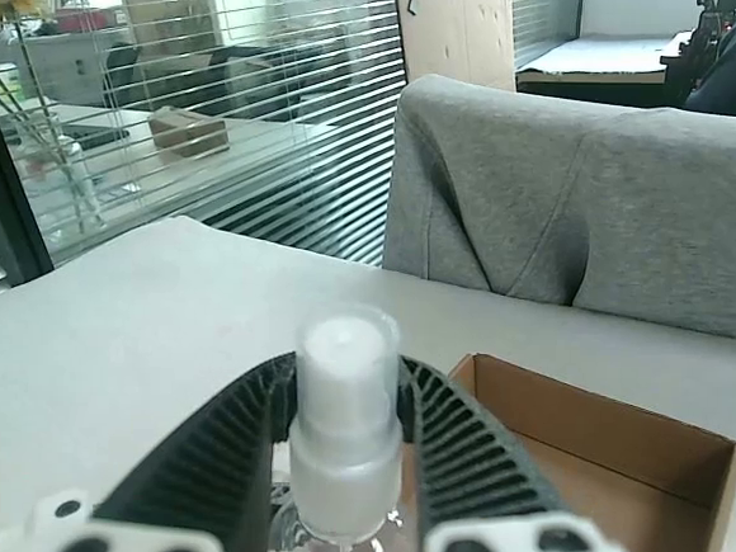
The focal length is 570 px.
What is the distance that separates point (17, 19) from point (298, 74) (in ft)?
1.60

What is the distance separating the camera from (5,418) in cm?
48.4

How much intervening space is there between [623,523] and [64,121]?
0.78 m

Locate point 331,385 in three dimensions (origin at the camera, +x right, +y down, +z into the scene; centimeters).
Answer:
(-0.7, 2.2, 11.7)

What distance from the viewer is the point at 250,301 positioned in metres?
0.62

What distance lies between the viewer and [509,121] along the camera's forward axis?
0.45 m

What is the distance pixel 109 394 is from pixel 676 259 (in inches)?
19.33

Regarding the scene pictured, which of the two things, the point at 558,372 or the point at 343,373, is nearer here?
the point at 343,373

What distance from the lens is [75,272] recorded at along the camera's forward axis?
2.284ft

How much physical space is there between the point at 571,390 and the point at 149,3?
0.77 m

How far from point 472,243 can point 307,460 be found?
0.45 metres

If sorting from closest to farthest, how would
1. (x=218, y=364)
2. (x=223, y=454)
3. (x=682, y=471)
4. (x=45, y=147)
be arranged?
(x=223, y=454) < (x=682, y=471) < (x=218, y=364) < (x=45, y=147)

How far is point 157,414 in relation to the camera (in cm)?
47.5

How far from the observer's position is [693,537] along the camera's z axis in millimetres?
328

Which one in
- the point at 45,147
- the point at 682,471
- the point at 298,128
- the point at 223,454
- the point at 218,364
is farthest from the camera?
the point at 298,128

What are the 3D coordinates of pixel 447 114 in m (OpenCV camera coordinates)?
(0.065, -0.133, 0.473)

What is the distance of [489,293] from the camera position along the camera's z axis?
0.57m

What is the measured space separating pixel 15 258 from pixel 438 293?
20.08 inches

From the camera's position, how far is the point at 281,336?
555mm

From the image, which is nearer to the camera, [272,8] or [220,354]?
[220,354]

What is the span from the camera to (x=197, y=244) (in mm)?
749

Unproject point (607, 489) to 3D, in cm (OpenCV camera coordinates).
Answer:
(14.9, 13.3, 35.7)

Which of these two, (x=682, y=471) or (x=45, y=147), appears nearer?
(x=682, y=471)
